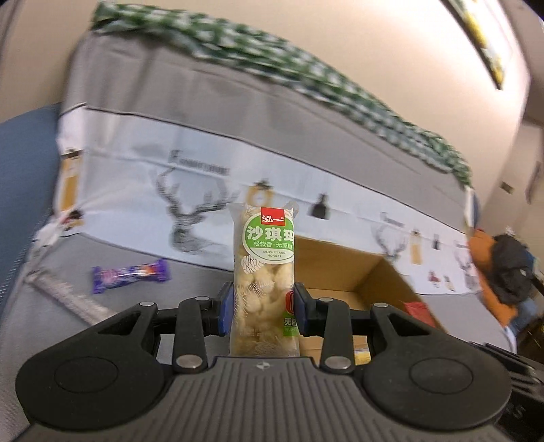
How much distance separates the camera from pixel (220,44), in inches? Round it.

17 inches

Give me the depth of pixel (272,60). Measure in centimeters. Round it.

48 centimeters

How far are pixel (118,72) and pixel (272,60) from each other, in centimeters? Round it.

34 centimeters

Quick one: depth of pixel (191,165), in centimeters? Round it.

51 centimeters

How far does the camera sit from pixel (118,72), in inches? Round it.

15 inches

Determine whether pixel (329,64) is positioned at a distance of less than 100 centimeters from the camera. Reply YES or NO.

YES

